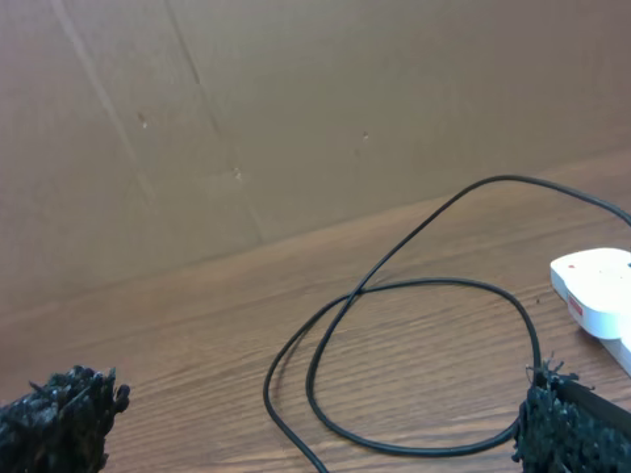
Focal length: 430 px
Operator: For the surface at 213,150 and the surface at 343,432, how much farther from the camera is the first? [centimeters]
Robot: I'd say 30.6 cm.
Operator: For the surface at 408,151 and the surface at 111,365, how much farther from the camera is the first? [centimeters]
Robot: I'd say 9.8 cm.
Operator: For the surface at 438,95 and the surface at 66,415, how much farther from the camera is the first? [centimeters]
Robot: I'd say 48.2 cm.
